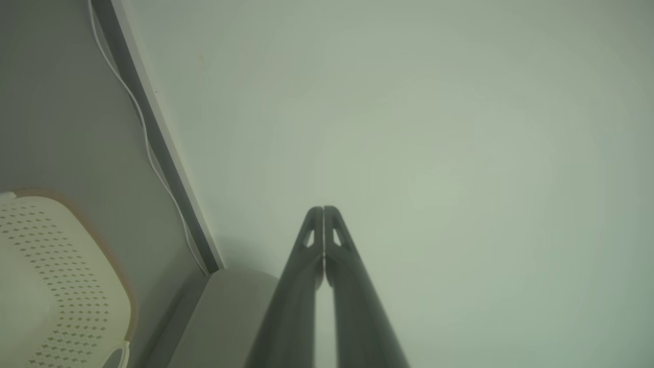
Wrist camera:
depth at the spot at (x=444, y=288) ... 896 mm
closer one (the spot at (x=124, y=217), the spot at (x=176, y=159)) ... The spot at (x=124, y=217)
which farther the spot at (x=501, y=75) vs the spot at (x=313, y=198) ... The spot at (x=313, y=198)
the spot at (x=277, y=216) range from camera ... 772 mm
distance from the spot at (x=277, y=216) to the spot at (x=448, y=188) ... 508 mm
